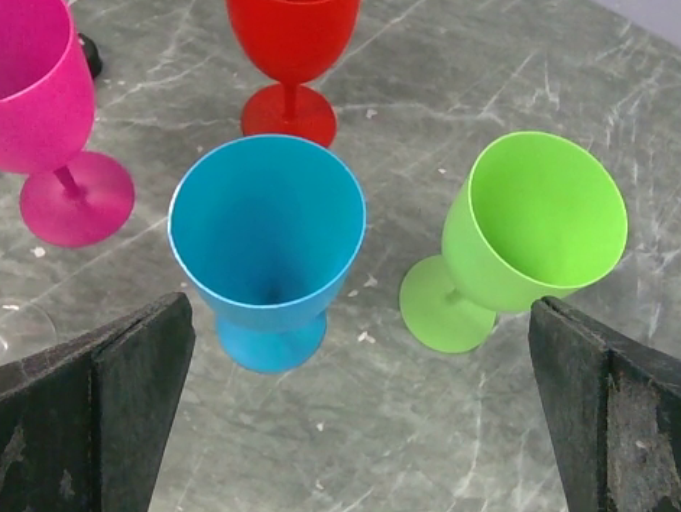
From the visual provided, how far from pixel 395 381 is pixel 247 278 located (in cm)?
12.9

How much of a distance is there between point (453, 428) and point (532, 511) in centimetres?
7.4

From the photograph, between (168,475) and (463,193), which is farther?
(168,475)

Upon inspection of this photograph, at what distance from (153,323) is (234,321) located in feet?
0.478

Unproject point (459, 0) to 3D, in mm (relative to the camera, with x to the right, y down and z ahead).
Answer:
(113, -244, 528)

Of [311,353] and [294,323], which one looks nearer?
[294,323]

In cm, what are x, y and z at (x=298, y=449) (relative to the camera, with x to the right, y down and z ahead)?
(-2.6, 12.4, 37.2)

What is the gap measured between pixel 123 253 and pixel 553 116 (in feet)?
1.223

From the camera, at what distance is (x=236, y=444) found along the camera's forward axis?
0.369 meters

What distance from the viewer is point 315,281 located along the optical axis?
0.333 m

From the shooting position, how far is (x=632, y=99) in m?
0.514

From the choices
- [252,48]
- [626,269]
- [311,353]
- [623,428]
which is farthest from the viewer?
[626,269]

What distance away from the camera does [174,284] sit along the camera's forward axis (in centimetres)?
40.0

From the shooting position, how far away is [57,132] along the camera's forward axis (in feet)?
0.949

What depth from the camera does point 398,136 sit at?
0.466 meters

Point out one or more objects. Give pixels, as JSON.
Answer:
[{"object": "green glass", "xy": [538, 222]}, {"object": "blue glass", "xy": [266, 236]}]

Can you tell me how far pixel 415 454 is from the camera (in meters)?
0.379

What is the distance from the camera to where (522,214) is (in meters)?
0.331
